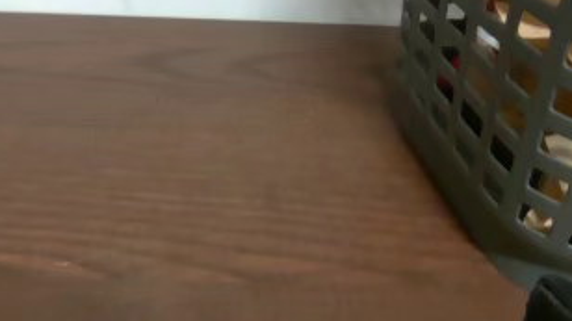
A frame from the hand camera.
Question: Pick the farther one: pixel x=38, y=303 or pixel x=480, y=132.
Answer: Pixel x=480, y=132.

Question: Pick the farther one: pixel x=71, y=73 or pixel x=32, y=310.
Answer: Pixel x=71, y=73.

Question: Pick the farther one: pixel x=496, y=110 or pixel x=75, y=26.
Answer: Pixel x=75, y=26.

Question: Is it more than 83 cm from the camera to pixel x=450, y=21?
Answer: No.

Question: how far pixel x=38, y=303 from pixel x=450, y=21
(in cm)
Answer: 28.6 cm.

